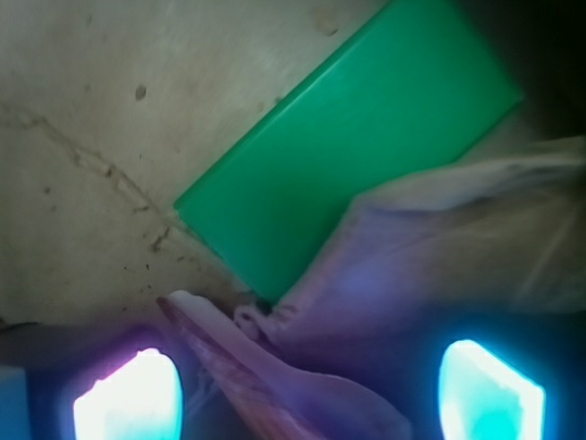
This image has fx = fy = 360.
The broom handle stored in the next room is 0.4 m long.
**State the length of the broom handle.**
0.4 m

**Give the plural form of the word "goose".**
The plural of "goose" is "geese".

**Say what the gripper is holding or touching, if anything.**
Nothing that can be seen

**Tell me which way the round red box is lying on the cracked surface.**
The boxy object on the cracked surface is green and rectangular, not round and red, and it lies diagonally.

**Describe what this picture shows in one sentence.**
A flat-sided green object lies on a cracked, pale surface beside some pale, crumpled-looking material, with two brightly glowing gripper tips at the bottom edge.

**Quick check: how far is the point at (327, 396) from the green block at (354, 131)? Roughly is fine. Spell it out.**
Two inches.

